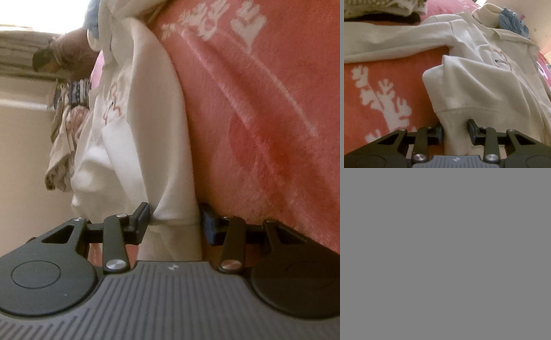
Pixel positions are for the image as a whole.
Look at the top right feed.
Prompt: Determine the distance from the blue garment seen at 514,22 to the pink blanket seen at 373,96. (Unit: cm) Number only.
Response: 58.6

Prompt: How much is the distance from the spot at 403,144 to the spot at 359,44, in cm? Number only.
Response: 15.2

Prompt: Estimate how far from the lens the cream white sweatshirt seen at 488,73 is. (Unit: cm) Number only.
Response: 14.9

